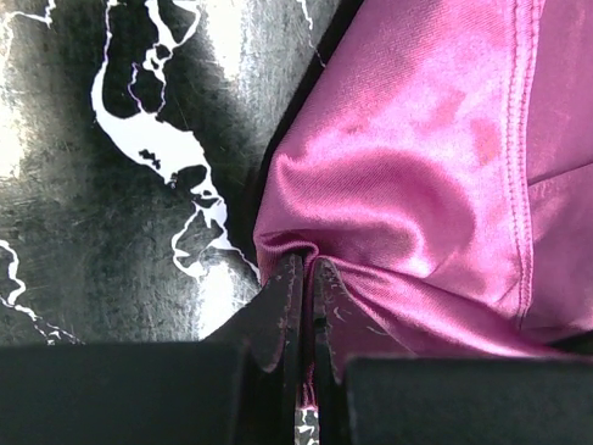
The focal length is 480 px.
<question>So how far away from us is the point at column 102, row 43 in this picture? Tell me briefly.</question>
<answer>Around 10.4 centimetres.</answer>
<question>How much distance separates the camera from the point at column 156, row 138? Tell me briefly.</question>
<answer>12.0 centimetres.</answer>
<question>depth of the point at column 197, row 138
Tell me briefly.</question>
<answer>I'd say 12.4 centimetres.</answer>
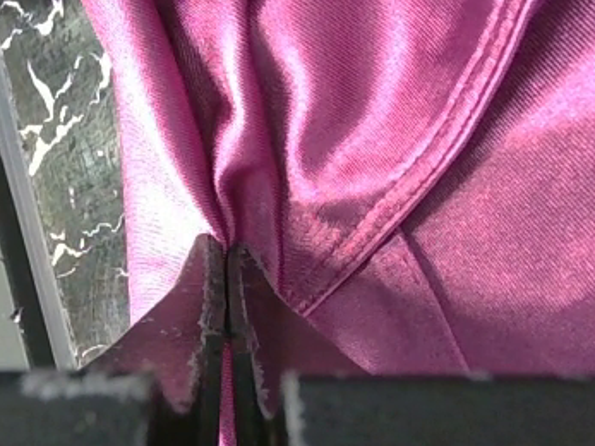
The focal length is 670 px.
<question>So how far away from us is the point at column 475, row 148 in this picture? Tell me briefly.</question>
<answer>Around 11.7 centimetres.</answer>
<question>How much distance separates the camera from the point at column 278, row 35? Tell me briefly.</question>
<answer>12.9 centimetres.</answer>
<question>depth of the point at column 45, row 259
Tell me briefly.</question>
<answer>I'd say 24.7 centimetres.</answer>
